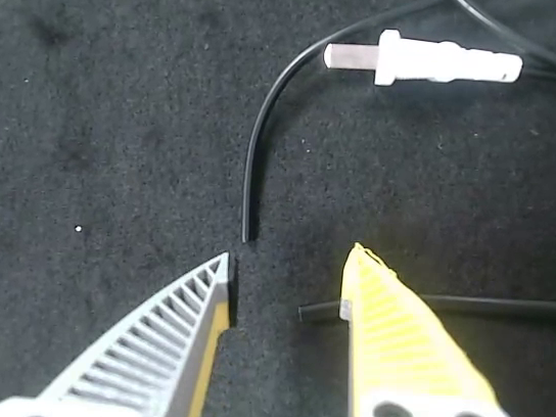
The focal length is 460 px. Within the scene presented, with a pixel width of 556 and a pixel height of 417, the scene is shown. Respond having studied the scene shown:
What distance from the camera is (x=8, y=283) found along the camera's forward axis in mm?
172

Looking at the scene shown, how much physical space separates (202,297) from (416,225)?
69 millimetres

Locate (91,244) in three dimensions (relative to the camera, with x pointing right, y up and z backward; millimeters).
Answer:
(-68, -13, -166)

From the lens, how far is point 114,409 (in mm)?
75

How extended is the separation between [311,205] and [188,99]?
0.196ft

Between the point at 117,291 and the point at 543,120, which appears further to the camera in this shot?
the point at 117,291

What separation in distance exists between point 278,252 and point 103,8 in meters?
0.120

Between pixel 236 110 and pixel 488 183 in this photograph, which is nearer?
pixel 488 183

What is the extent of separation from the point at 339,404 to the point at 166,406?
75 mm

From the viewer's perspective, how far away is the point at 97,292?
163mm

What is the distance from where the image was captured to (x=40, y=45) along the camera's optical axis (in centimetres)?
18.4

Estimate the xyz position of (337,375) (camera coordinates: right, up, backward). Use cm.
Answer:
(1.8, -5.0, -14.2)

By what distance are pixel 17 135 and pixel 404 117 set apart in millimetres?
147

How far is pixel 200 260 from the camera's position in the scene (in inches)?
6.14

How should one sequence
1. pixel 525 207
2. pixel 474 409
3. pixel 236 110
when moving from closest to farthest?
pixel 474 409 < pixel 525 207 < pixel 236 110

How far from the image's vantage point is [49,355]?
164 millimetres

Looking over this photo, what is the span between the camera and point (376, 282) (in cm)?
11.3

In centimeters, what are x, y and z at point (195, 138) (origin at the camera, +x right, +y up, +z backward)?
(-2.9, 2.5, -16.3)

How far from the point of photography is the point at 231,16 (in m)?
0.166

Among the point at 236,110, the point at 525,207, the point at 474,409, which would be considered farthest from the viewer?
the point at 236,110

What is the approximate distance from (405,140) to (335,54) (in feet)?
0.112

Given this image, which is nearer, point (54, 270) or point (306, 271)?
point (306, 271)

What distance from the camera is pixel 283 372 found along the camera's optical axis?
0.476 feet
